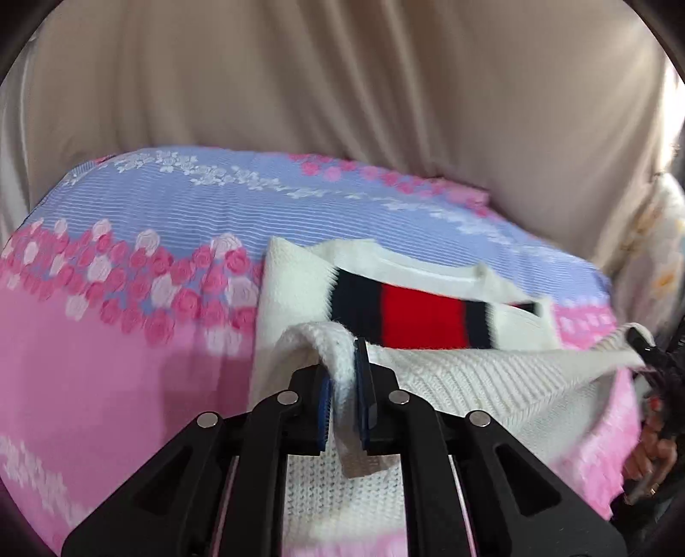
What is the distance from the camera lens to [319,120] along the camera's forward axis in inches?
15.11

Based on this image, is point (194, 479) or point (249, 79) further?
point (249, 79)

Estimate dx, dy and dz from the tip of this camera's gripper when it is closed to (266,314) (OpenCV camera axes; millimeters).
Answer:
(-64, -6, 89)

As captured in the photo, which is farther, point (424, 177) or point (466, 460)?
point (424, 177)

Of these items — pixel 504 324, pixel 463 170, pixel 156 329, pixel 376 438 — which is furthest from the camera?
pixel 463 170

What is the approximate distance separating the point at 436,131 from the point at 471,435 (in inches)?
18.41

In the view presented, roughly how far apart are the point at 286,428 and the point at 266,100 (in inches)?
17.19

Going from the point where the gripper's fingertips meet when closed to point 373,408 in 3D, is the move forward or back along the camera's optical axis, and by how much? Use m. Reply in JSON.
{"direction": "back", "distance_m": 0.057}

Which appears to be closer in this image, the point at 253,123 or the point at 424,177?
the point at 253,123

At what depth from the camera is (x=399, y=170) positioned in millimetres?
494

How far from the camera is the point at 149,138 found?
321mm

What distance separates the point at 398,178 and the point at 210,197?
365mm

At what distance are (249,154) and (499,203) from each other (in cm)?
53.5

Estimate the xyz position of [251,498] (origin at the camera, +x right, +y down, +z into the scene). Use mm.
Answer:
(-19, 47, 40)

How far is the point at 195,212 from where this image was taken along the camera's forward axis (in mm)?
272

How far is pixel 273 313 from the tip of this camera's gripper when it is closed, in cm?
10.7

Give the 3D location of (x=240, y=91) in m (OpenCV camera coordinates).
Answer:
(-0.156, -0.293, 0.310)

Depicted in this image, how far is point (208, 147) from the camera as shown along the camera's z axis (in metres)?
0.372

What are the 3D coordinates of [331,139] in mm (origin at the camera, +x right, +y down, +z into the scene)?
(-17, -250, 423)

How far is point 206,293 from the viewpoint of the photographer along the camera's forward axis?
0.224 metres

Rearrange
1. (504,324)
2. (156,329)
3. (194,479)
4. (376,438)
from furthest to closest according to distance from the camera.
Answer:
(504,324)
(156,329)
(376,438)
(194,479)

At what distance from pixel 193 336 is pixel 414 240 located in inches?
13.21

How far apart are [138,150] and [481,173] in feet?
2.097

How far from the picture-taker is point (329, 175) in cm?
43.9

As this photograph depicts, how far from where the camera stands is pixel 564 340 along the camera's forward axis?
384mm

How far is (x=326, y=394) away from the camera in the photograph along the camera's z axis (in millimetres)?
82

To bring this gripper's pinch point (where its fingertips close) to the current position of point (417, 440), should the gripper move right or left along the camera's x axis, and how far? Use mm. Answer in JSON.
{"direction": "right", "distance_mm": 20}
